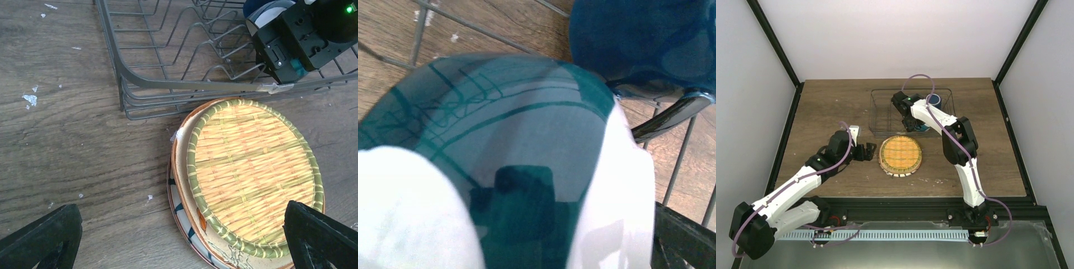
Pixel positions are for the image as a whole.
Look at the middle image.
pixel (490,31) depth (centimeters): 13
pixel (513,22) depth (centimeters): 14
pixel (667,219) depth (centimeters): 8
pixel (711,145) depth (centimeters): 31
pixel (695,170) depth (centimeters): 30
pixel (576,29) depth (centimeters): 14
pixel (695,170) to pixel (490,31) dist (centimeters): 32
